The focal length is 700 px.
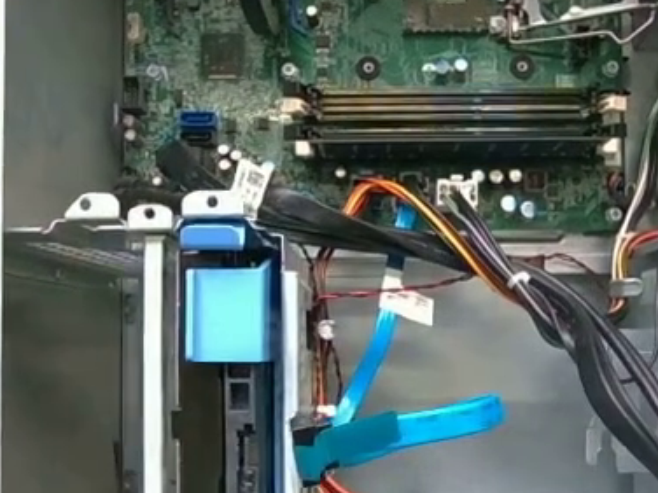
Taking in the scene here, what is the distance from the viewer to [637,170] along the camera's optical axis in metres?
0.330

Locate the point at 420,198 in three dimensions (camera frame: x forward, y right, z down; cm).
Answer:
(29.0, 3.8, -2.0)

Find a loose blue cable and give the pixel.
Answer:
[405,430]

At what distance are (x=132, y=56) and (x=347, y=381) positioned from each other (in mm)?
191

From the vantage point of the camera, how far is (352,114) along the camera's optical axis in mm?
336

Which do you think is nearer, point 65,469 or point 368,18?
point 65,469

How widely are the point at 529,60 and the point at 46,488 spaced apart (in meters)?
0.283

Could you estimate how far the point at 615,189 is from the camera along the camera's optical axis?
12.74 inches

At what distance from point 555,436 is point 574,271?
0.273 ft

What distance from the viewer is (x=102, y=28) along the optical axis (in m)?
0.326

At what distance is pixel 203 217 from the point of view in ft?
0.651

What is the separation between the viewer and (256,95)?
349 millimetres

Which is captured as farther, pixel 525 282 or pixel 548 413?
pixel 548 413

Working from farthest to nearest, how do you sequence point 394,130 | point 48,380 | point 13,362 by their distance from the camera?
point 394,130, point 48,380, point 13,362

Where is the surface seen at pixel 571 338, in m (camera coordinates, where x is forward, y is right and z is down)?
(0.260, 0.093, 0.035)

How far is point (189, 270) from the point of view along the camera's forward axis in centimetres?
19.6

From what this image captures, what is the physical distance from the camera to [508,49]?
0.343m

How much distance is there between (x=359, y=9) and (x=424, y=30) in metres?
0.034

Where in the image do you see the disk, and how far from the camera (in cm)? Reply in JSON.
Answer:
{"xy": [247, 465], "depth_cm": 19.5}
